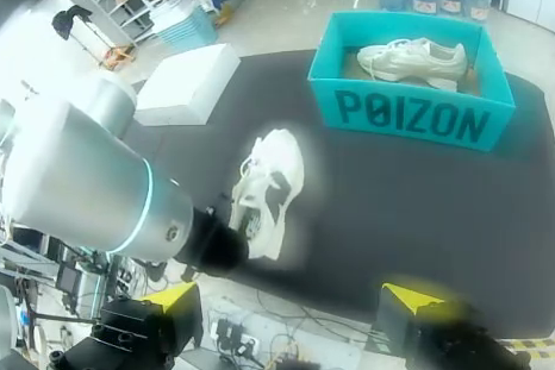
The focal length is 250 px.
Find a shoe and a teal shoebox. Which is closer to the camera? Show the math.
Shoe: at (270, 182), depth: about 47.9 cm
Teal shoebox: at (403, 110), depth: about 43.3 cm
Depths: 43.3 < 47.9
Answer: teal shoebox
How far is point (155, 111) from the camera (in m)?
0.727
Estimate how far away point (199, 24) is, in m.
2.129
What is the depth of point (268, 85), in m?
0.698
